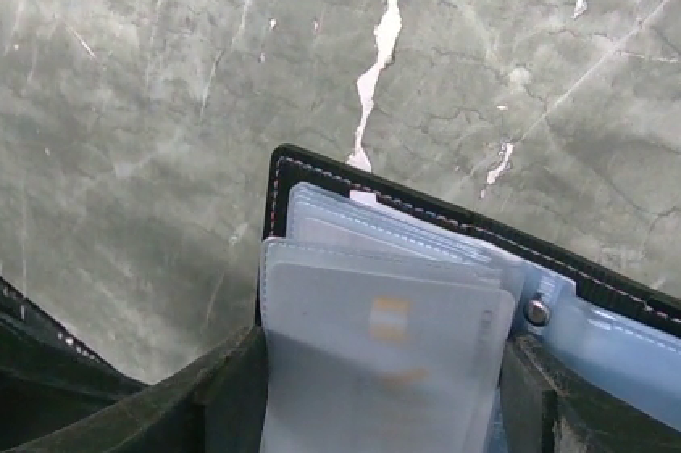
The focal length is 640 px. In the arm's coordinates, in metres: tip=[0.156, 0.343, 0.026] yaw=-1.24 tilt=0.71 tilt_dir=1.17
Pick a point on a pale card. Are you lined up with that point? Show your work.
Pale card: pixel (392, 423)
Spot straight below the gripper: (399, 336)
Error right in the picture ≈ 0.001 m
Error up in the picture ≈ -0.022 m
Picture right, in the arm's axes = (cos(yaw), sin(yaw)) = (cos(-1.24), sin(-1.24)) = (0.325, -0.946)
Picture up, in the arm's axes = (-sin(yaw), cos(yaw)) = (0.946, 0.325)
Move = error right · picture right + error up · picture up = 0.001 · (0.325, -0.946) + (-0.022) · (0.946, 0.325) = (-0.020, -0.008) m
Goal = tip + move = (0.156, 0.343) + (-0.020, -0.008) = (0.136, 0.335) m
Distance to move = √((-0.020)² + (-0.008)²) = 0.022 m
Lined up (within 0.02 m)? 0.022 ≥ 0.02, so no
